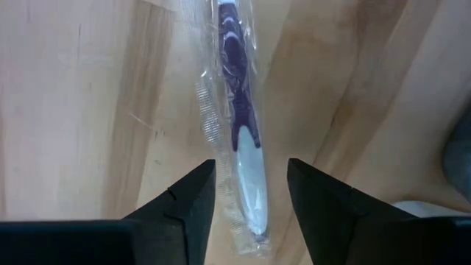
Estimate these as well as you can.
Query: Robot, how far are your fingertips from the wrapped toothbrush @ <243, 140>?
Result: Around 1.6cm
